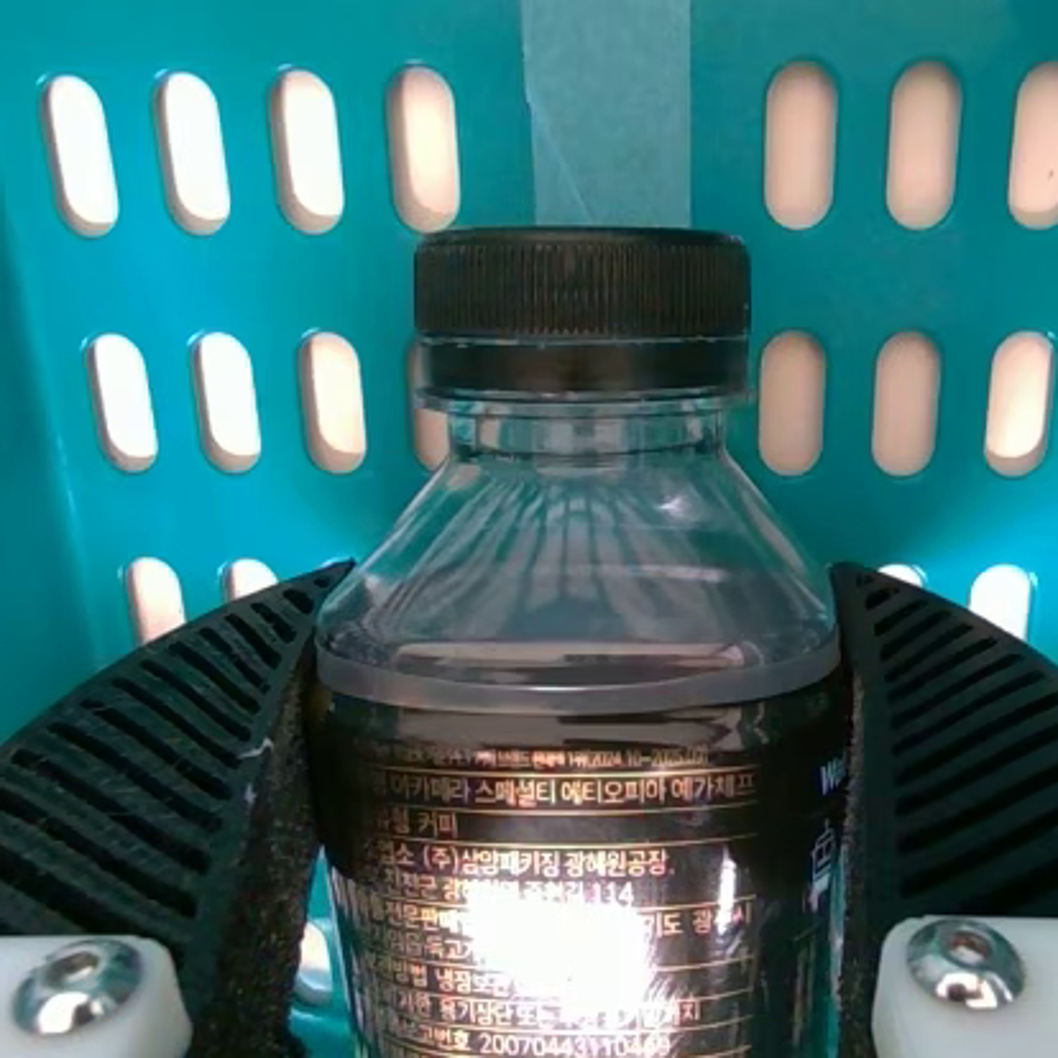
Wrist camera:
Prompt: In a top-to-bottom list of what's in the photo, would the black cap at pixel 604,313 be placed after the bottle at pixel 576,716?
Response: no

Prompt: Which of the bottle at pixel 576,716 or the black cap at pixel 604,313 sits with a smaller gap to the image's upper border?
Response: the black cap

